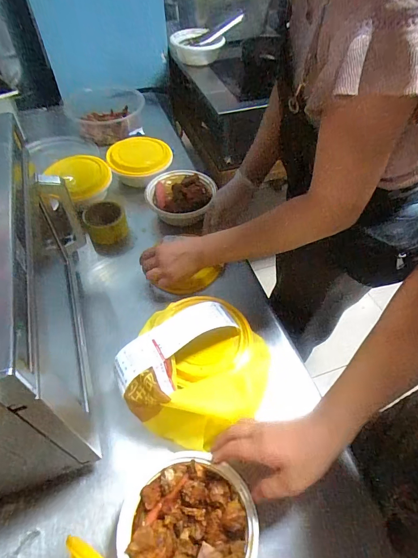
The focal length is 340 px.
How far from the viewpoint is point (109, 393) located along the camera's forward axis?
1.897 ft

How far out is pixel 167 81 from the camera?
1104mm

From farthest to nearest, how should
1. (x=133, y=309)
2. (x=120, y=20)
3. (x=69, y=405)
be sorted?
(x=120, y=20) > (x=133, y=309) > (x=69, y=405)

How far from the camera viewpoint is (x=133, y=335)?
64.1 cm

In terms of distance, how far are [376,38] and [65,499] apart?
26.62 inches

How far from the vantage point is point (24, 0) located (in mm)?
856

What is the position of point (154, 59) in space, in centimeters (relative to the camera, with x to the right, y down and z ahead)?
(-16.8, -67.3, 105.6)

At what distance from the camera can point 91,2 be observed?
84.6 cm

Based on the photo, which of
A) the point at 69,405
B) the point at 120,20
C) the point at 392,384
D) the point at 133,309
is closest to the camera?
the point at 392,384

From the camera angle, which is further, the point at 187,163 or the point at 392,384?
the point at 187,163

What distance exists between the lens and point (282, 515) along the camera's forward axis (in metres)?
0.488

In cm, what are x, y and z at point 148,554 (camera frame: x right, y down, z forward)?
(-7.1, 32.1, 40.1)

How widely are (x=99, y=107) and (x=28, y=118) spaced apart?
8.93 inches

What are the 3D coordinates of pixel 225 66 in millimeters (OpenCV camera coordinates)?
(51, -654, 1061)

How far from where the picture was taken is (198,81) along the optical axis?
108.4 centimetres

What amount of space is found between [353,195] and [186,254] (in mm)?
285

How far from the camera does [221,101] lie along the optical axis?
1.159 meters

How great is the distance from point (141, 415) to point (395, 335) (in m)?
0.370

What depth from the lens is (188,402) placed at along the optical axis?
49.3 centimetres

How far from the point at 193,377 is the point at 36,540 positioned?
29.1 centimetres

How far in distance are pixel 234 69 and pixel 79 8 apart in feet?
1.487

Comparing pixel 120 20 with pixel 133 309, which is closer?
pixel 133 309

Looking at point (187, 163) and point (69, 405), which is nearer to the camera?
point (69, 405)
